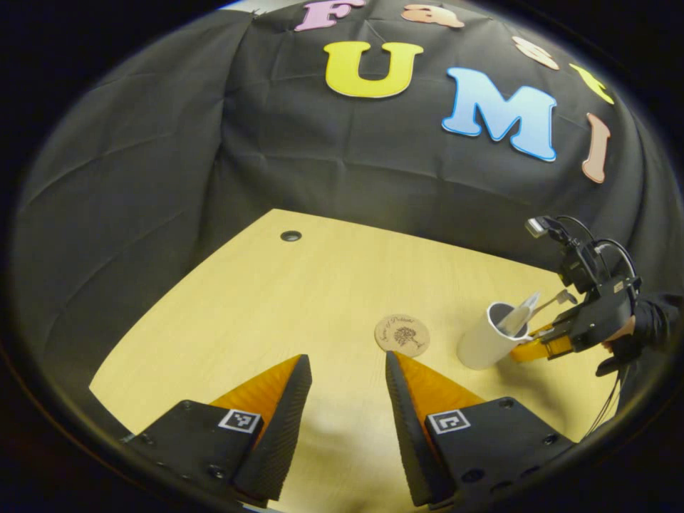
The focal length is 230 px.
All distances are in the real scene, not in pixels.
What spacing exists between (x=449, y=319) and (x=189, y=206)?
103.2cm

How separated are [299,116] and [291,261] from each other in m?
0.635

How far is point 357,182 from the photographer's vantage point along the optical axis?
782mm

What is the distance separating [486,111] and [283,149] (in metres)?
0.784

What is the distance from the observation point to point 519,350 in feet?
0.856

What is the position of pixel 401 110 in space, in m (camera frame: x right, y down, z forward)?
(0.198, -0.574, 0.616)

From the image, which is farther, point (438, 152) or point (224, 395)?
point (438, 152)

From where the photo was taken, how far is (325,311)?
0.414 metres

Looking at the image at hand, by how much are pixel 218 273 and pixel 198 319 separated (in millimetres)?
144

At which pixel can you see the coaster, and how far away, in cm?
[402,335], 37.9 cm

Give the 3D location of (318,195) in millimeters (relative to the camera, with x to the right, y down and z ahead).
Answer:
(-92, -264, 839)

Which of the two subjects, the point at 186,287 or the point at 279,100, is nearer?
the point at 186,287

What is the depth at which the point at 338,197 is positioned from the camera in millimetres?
828

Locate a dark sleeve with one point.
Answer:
(643, 328)

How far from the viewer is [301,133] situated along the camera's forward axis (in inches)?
28.84

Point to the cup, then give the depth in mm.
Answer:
(485, 342), 281 mm

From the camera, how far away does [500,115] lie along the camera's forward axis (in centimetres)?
50.2

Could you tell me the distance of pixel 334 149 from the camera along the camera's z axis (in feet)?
2.430

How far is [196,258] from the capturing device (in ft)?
3.020

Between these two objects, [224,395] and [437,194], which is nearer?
[224,395]
